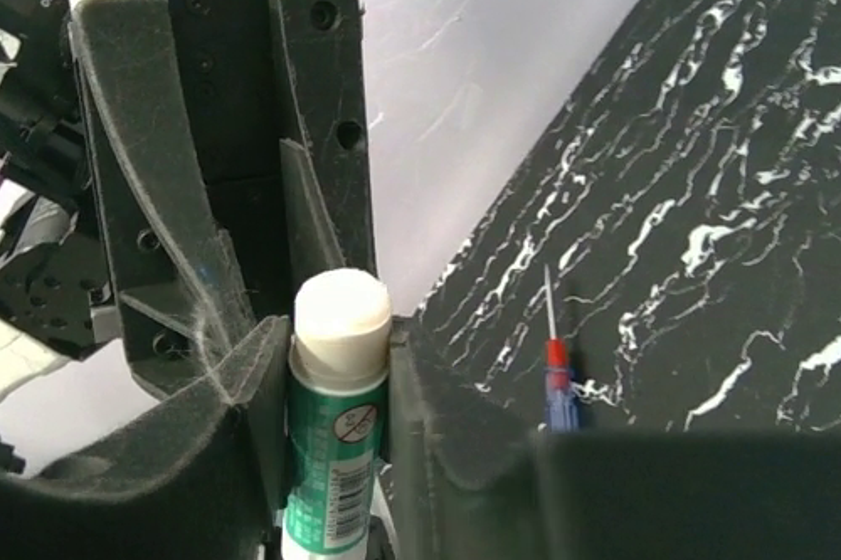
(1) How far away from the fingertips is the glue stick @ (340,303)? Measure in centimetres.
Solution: 2.5
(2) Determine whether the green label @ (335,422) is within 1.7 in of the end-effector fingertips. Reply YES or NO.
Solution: YES
